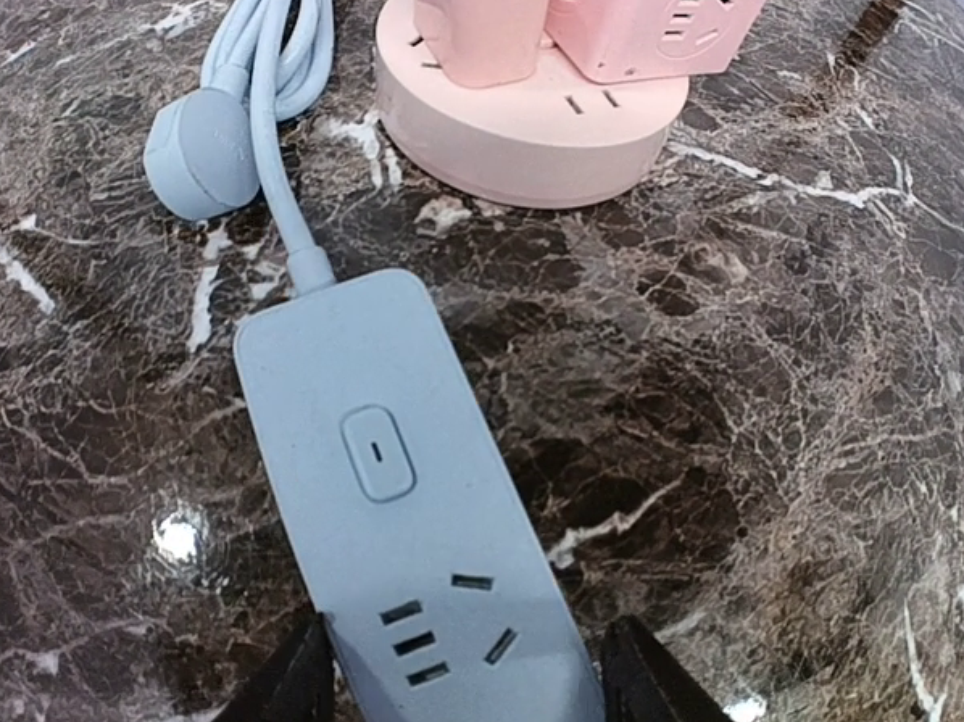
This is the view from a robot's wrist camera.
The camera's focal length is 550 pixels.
1. If someone looked at this image through the back of the sheet, on which side of the pink socket cube @ <631, 23> would they see the white adapter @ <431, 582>, left or right? Answer in JSON.
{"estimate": "right"}
2. A point further along the ray from the white adapter past the pink socket cube @ <631, 23> lies on which side of the pink socket cube @ <631, 23>, left or right? Answer in JSON.
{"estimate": "right"}
3. Picture a shutter sliding down over the image from the top. Which gets covered first: the white adapter or the pink socket cube @ <631, 23>? Answer in JSON.
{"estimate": "the pink socket cube"}
